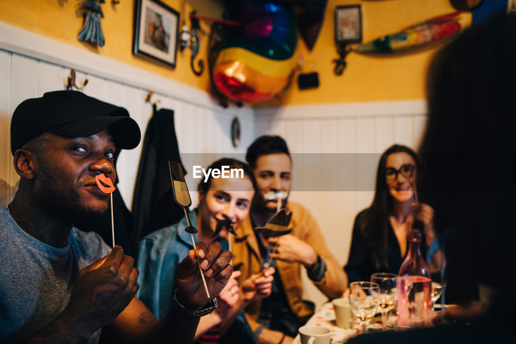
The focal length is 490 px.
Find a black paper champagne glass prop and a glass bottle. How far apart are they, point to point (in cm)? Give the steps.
Black paper champagne glass prop: pixel (184, 203), depth ≈ 92.5 cm
Glass bottle: pixel (414, 283), depth ≈ 121.6 cm
Difference in the image plane ≈ 57.2 cm
Depth difference = 121.6 - 92.5 = 29.1 cm
Straight-line distance = √(difference in the image plane² + depth difference²) = √(57.2² + 29.1²) = 64.2 cm
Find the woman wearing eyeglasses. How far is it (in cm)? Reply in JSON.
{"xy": [388, 218], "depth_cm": 181.8}
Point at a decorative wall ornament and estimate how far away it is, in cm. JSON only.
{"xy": [405, 38], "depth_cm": 222.1}
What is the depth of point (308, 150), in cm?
244.6
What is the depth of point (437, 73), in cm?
78.6
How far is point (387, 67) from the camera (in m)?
2.290
